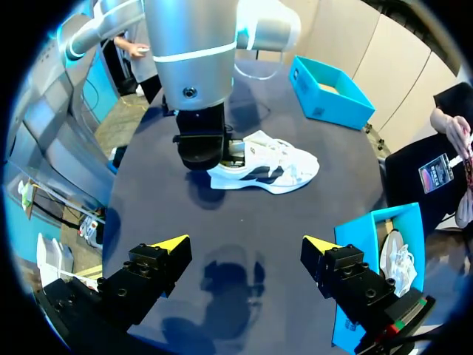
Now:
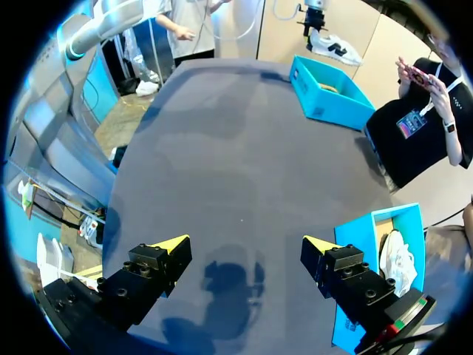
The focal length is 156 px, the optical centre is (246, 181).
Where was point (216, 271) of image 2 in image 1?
[216, 271]
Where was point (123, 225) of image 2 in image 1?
[123, 225]
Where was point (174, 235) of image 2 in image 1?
[174, 235]
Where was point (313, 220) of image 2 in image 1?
[313, 220]
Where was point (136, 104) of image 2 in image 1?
[136, 104]
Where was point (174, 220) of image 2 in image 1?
[174, 220]
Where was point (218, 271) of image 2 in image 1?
[218, 271]
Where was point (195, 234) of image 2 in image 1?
[195, 233]
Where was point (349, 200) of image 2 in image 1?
[349, 200]
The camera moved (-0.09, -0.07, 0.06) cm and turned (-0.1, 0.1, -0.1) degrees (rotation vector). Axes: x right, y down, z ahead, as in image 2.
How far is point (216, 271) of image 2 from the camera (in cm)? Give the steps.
Match in image 1: (216, 271)
Lens distortion: too large to triangulate
Depth: about 29.4 cm
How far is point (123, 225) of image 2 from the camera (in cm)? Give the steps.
Match in image 1: (123, 225)
Lens distortion: too large to triangulate
Depth: about 30.7 cm
